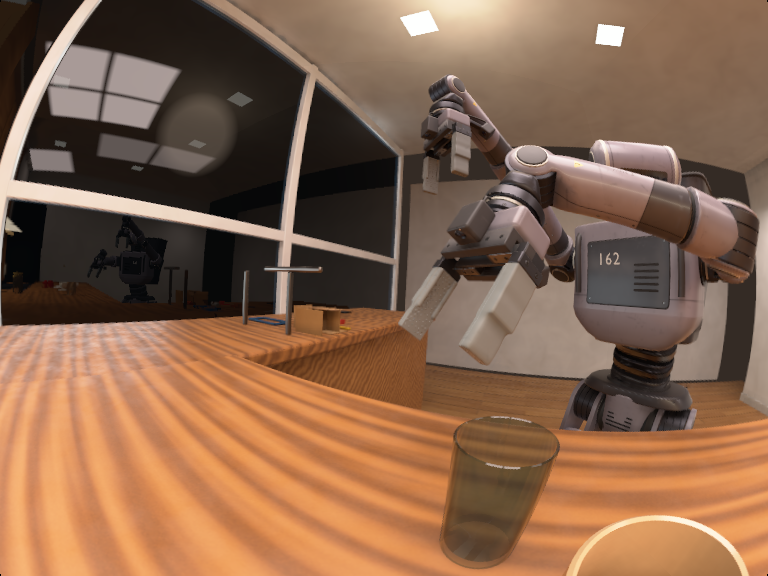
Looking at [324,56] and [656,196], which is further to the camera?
[324,56]

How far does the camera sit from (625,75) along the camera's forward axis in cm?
113.4

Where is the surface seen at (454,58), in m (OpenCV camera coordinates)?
(0.491, -1.597, 1.523)

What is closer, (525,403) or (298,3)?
(298,3)

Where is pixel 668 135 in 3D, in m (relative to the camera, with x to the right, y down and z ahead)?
(2.747, -1.472, 1.515)

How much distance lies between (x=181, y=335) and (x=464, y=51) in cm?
221.3

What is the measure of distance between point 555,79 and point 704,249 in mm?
2209

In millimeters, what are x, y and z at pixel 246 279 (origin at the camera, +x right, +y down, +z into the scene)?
(-550, -34, 1066)

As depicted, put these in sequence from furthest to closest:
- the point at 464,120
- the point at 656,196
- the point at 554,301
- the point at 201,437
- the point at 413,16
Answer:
the point at 554,301 → the point at 413,16 → the point at 464,120 → the point at 201,437 → the point at 656,196

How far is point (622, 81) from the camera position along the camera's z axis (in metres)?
1.206

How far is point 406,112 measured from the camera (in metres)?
2.319

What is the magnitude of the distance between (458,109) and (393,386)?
1.463m

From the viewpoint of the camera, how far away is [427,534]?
16.4cm

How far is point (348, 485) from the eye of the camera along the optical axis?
226 mm

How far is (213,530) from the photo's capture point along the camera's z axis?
134mm

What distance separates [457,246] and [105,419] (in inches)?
18.82

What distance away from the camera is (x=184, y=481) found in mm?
178

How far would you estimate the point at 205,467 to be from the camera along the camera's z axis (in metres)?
0.209

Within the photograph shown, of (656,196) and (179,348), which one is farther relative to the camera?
(179,348)

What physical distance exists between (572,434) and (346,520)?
31.5 cm

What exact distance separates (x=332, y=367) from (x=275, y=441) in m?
0.792

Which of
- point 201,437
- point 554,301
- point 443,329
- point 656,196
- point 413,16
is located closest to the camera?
point 656,196

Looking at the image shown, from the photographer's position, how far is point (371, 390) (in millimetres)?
1363
